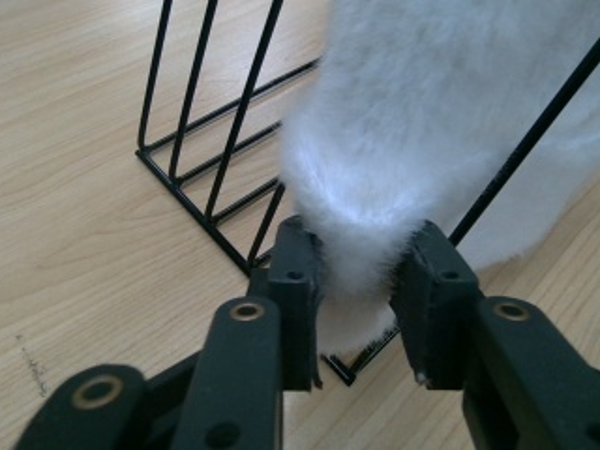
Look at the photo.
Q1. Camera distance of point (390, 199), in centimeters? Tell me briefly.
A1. Seen from the camera, point (390, 199) lies at a depth of 9.5 centimeters.

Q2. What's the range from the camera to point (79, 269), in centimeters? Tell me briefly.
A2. Point (79, 269) sits 18.4 centimeters from the camera.

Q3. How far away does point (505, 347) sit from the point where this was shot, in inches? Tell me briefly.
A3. From the viewpoint of this photo, point (505, 347) is 2.3 inches away.

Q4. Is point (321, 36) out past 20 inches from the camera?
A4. no

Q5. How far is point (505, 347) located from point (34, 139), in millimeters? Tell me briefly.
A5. distance from point (505, 347) to point (34, 139) is roughly 252 millimeters

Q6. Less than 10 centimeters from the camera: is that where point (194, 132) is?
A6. no

